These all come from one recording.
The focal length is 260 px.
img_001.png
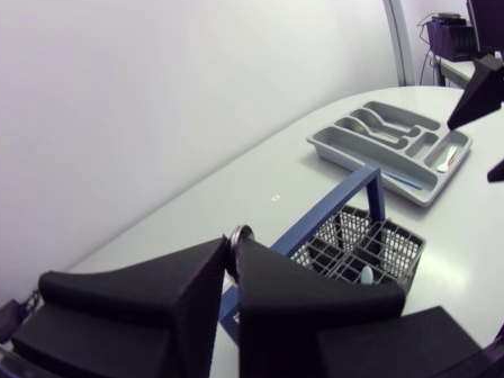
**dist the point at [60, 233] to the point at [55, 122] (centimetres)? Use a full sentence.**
The 3D distance between the point at [60, 233] and the point at [55, 122] comes to 32.5 centimetres.

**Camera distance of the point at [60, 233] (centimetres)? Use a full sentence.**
The distance from the camera to the point at [60, 233] is 58.9 centimetres.

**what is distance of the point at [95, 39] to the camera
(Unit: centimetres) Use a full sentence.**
The z-distance from the camera to the point at [95, 39] is 46.6 centimetres.

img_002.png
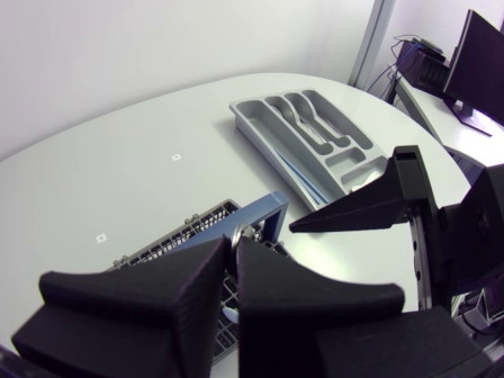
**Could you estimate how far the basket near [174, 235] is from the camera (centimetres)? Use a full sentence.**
Looking through the camera, the basket near [174, 235] is about 28.3 centimetres away.

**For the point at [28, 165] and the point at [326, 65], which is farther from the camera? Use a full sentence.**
As for the point at [28, 165] and the point at [326, 65], the farther away is the point at [326, 65].

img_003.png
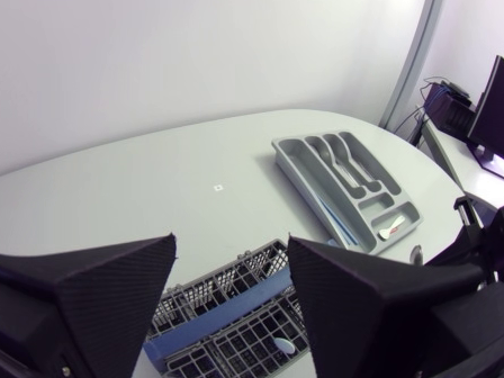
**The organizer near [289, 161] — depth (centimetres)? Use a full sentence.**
Looking through the camera, the organizer near [289, 161] is about 57.6 centimetres away.

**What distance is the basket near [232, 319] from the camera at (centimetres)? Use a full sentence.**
The basket near [232, 319] sits 17.5 centimetres from the camera.

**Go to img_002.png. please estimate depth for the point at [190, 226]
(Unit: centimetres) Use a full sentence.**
By my estimate, the point at [190, 226] is 29.4 centimetres from the camera.

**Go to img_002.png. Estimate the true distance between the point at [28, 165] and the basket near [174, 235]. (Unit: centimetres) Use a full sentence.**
The estimated distance from the basket near [174, 235] to the point at [28, 165] is 49.3 centimetres.

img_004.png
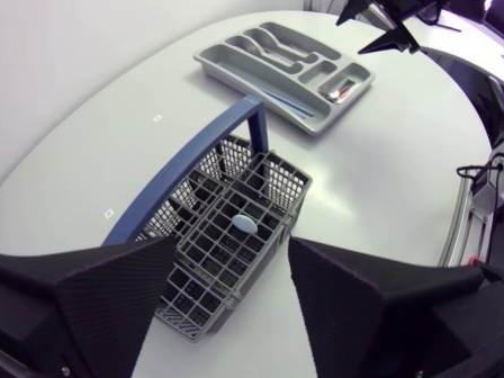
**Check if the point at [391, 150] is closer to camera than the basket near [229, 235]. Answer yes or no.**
No

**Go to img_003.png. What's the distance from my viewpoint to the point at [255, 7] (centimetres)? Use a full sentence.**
The camera's distance to the point at [255, 7] comes out to 55.8 centimetres.

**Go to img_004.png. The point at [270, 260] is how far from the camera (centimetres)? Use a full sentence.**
From the lens, the point at [270, 260] is about 34.6 centimetres away.

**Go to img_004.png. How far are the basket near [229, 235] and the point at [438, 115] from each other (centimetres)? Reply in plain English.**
Straight-line distance, the basket near [229, 235] to the point at [438, 115]: 60.1 centimetres.

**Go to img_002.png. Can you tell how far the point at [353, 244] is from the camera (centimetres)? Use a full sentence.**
In camera coordinates, the point at [353, 244] has a depth of 44.5 centimetres.

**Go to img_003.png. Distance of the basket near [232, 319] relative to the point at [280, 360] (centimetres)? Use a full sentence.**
Between the point at [280, 360] and the basket near [232, 319], the distance is 12.3 centimetres.

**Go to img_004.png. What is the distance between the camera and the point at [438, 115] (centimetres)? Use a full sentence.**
The range from the camera to the point at [438, 115] is 50.3 centimetres.

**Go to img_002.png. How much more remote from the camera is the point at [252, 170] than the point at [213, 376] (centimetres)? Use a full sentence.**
Along the viewing axis, the point at [252, 170] lies beyond the point at [213, 376] by 25.2 centimetres.

